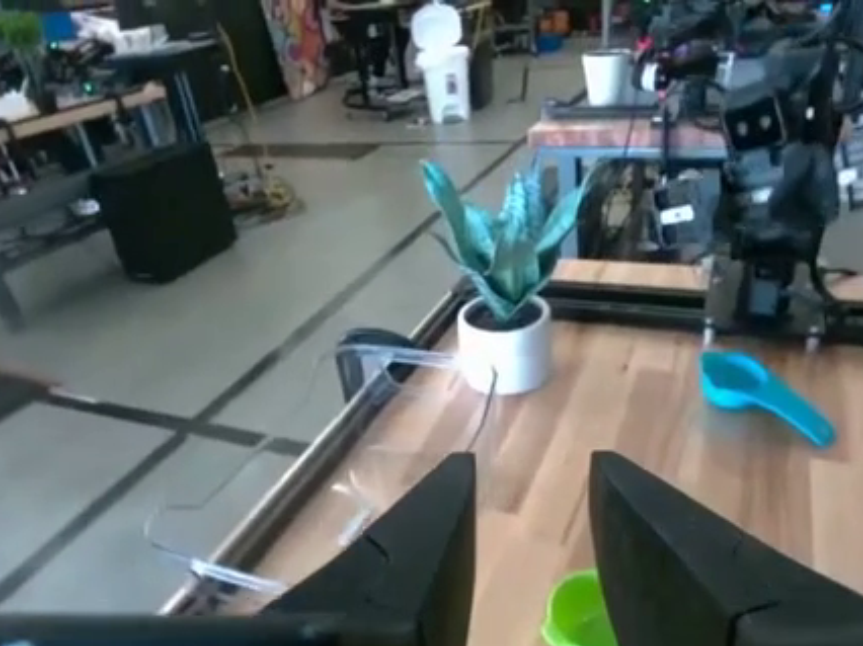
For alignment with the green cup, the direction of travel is right.
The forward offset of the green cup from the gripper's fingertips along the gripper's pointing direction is 25.2cm.
